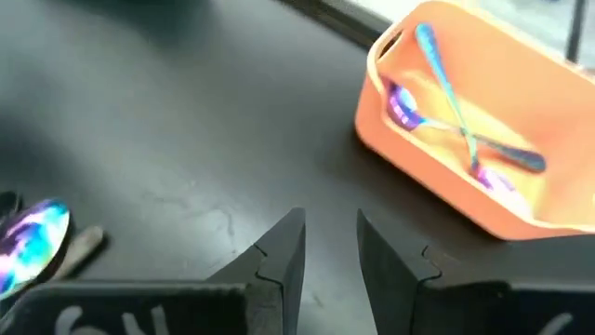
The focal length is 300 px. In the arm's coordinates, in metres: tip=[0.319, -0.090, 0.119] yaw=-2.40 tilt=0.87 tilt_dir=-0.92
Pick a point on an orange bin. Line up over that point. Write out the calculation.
Orange bin: pixel (418, 172)
Going straight down, the gripper lands at: (296, 279)
Gap right in the image: about 0.098 m
Gap up in the image: about 0.083 m
Image right, in the arm's axes = (cos(yaw), sin(yaw)) = (cos(-2.40), sin(-2.40)) = (-0.737, -0.675)
Image up, in the arm's axes = (-sin(yaw), cos(yaw)) = (0.675, -0.737)
Move = gap right * image right + gap up * image up = 0.098 * (-0.737, -0.675) + 0.083 * (0.675, -0.737) = (-0.016, -0.127) m
Goal = tip + move = (0.319, -0.090) + (-0.016, -0.127) = (0.303, -0.217) m
Distance to move = sqrt((-0.016)^2 + (-0.127)^2) = 0.128 m
Lined up before the move (within 0.02 m)? 0.128 >= 0.02, so no
